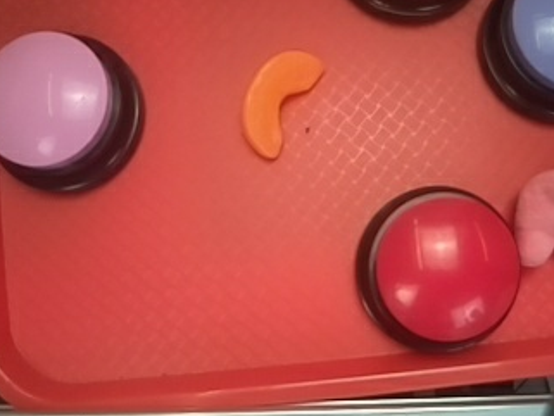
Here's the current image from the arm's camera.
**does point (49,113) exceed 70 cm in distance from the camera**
no

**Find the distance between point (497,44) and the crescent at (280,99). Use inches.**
about 4.8 in

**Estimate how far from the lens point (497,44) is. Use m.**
about 0.305 m

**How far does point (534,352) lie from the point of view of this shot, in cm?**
about 28.4 cm

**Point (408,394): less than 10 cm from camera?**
no

